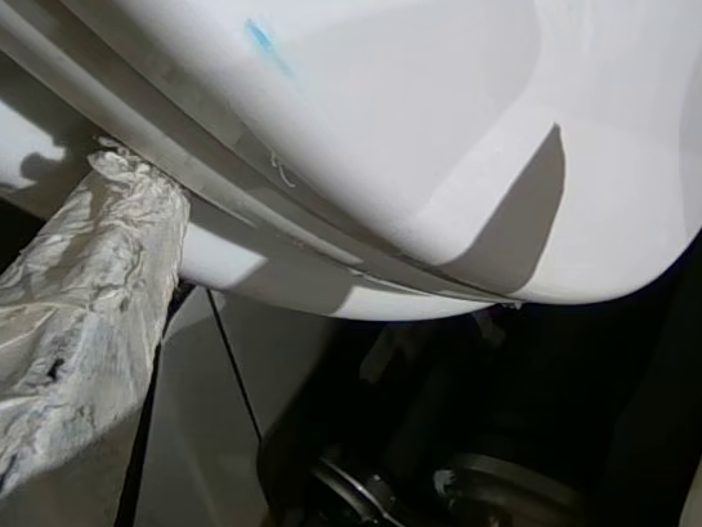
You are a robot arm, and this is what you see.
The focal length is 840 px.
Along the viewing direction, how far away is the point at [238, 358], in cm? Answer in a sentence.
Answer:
In this image, the depth of the point at [238, 358] is roughly 40.4 cm.
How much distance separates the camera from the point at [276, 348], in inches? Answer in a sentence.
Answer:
In this image, the depth of the point at [276, 348] is roughly 16.7 in.
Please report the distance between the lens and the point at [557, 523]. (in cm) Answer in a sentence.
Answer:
Along the camera's viewing axis, the point at [557, 523] is 39.3 cm out.
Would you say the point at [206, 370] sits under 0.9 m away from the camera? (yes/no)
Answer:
Yes.
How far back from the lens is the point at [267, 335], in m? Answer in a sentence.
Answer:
From where the picture was taken, the point at [267, 335] is about 0.416 m away.
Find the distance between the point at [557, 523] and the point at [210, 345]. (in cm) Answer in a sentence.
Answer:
In the real scene, the point at [557, 523] and the point at [210, 345] are separated by 18.1 cm, point to point.
